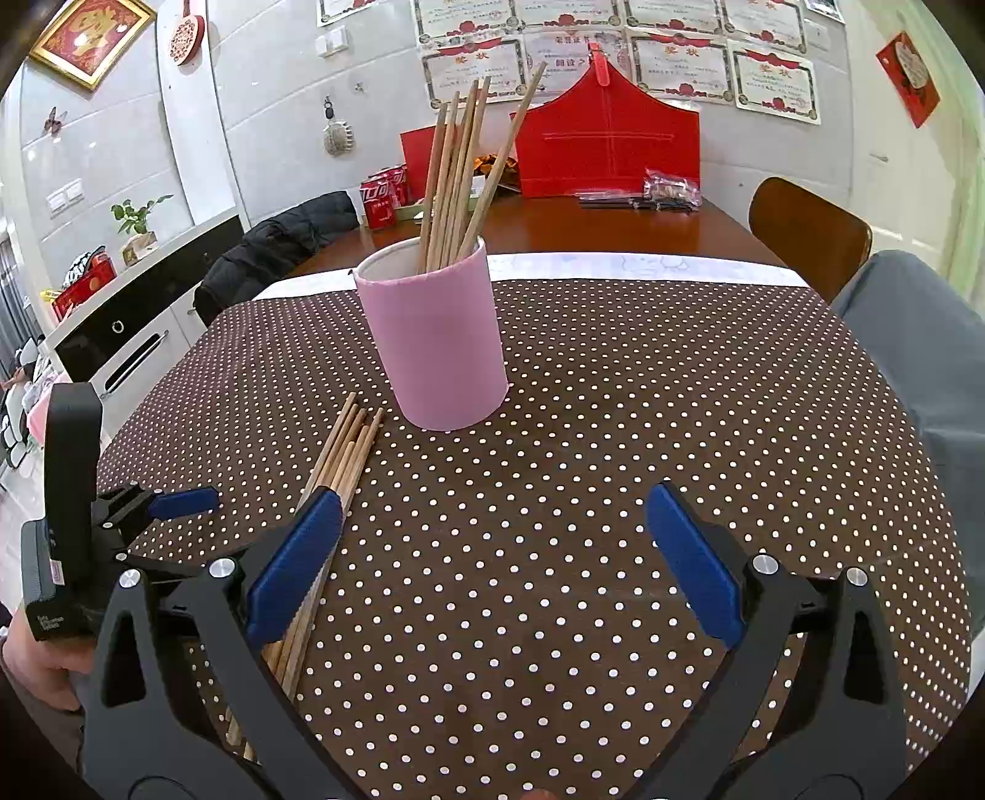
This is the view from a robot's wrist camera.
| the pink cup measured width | 8 cm. |
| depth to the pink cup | 20 cm. |
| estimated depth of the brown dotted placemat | 14 cm. |
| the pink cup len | 13 cm. |
